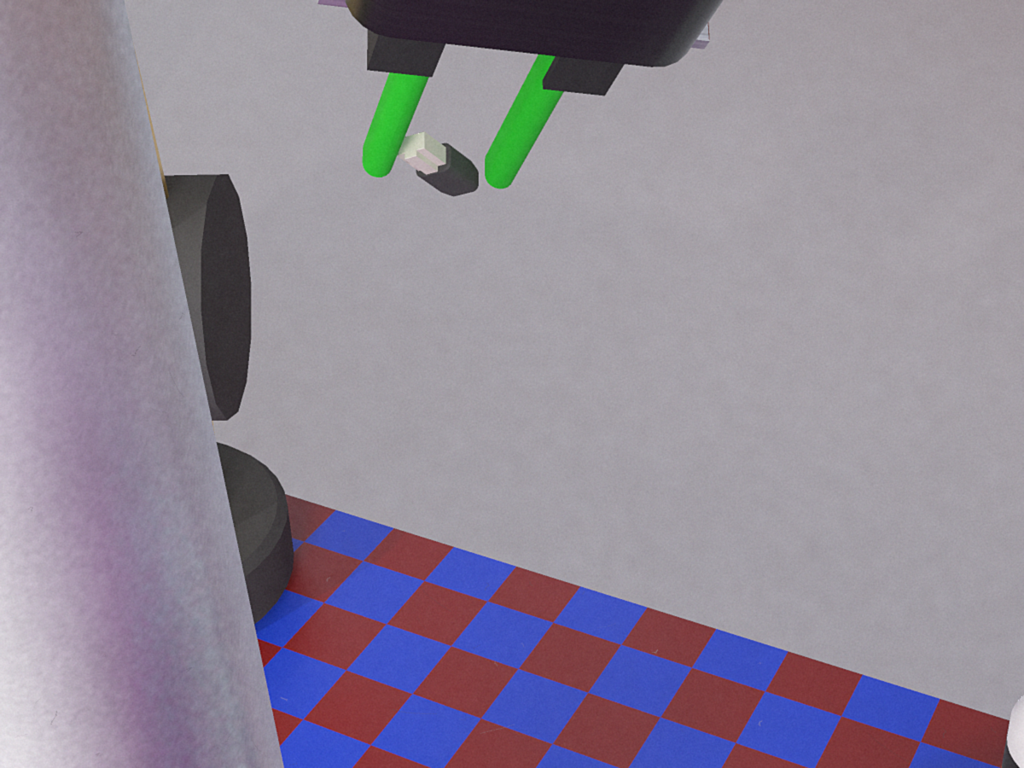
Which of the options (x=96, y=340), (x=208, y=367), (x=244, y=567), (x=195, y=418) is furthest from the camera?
(x=244, y=567)

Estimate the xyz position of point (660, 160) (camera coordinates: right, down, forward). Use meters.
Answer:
(0.239, -0.359, 2.709)

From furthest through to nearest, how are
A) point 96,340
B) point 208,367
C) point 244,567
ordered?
point 244,567 > point 208,367 > point 96,340

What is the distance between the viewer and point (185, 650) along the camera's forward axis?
0.579ft

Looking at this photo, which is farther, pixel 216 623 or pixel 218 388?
pixel 218 388

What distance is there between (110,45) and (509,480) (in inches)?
73.36

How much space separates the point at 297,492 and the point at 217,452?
183.1cm

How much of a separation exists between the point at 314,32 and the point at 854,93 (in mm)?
1030

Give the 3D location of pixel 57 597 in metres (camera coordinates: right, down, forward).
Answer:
(-0.043, 0.020, 0.159)

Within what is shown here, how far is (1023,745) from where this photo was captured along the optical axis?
564 millimetres

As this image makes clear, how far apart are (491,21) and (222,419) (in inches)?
9.77

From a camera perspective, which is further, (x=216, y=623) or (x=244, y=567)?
(x=244, y=567)

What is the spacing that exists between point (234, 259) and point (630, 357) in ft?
5.095

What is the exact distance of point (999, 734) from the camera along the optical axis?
65.7 centimetres

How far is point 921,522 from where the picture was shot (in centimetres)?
190.6

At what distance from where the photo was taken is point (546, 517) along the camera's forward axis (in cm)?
193.6

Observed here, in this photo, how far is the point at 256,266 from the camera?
245.6 cm

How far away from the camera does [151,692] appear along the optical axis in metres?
0.173

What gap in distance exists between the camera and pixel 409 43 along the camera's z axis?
0.516 metres

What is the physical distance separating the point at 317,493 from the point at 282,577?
1.263 m

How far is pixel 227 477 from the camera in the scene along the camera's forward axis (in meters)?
0.756

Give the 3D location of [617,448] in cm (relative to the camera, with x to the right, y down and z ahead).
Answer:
(12.8, 7.8, 204.6)
